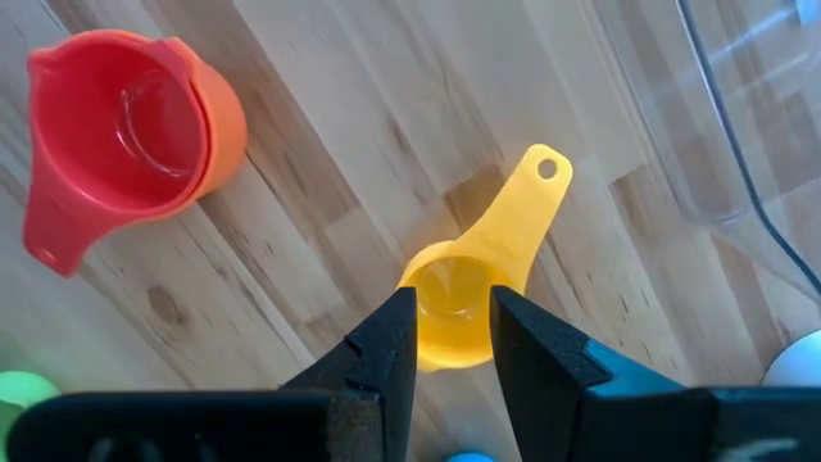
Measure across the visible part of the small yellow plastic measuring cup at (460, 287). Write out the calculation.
True size ~ 13.6 cm
Endpoints: (421, 369), (526, 151)
Size in the image = sqrt((526 - 421)**2 + (369 - 151)**2) = 242 px
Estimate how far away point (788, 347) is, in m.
0.279
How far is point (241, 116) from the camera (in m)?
0.228
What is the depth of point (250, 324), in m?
0.282
